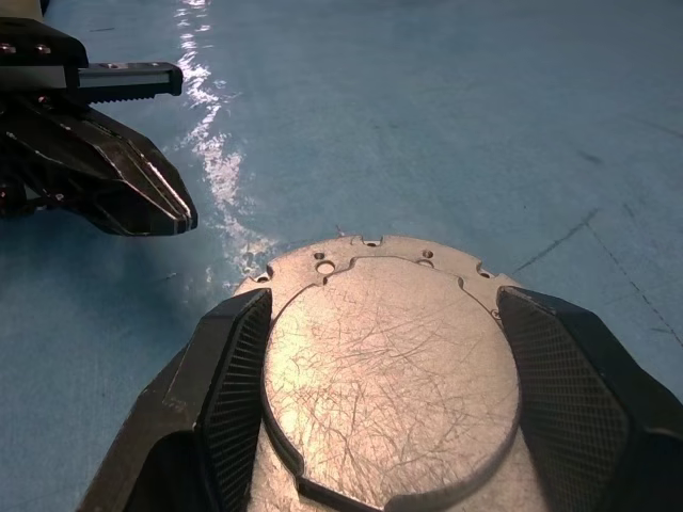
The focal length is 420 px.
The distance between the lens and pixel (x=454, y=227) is 186 mm.
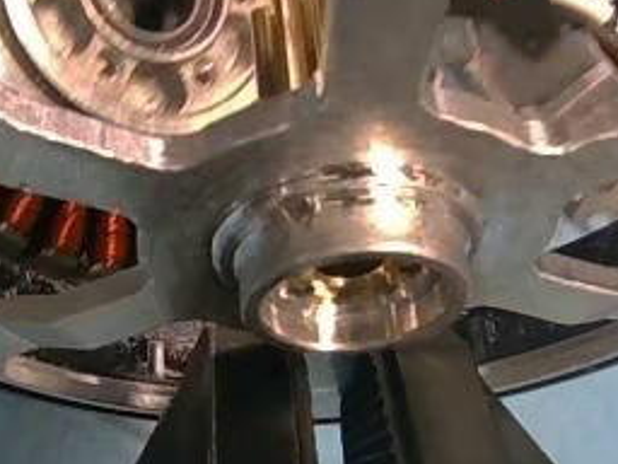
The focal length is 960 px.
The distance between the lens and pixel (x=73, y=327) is 85 mm.
